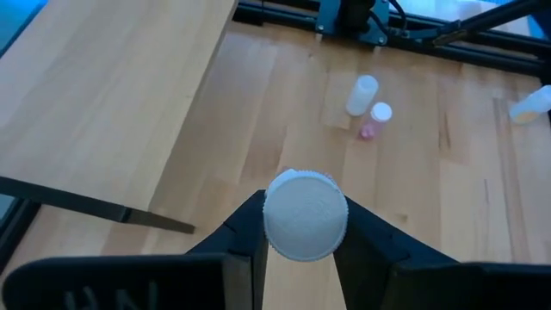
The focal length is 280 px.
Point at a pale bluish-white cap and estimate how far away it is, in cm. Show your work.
Position in the image: (305, 203)
Endpoints: (305, 170), (305, 261)
Apparent span = 261 - 170 = 91 px
Actual span ≈ 2.8 cm
Depth = focal length · actual span / apparent span = 280 · 2.8 / 91 = 8.6 cm
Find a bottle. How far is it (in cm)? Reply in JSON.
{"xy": [366, 87], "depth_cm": 39.0}
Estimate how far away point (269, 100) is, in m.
0.444
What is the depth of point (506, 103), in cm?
46.7
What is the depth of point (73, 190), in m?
0.224
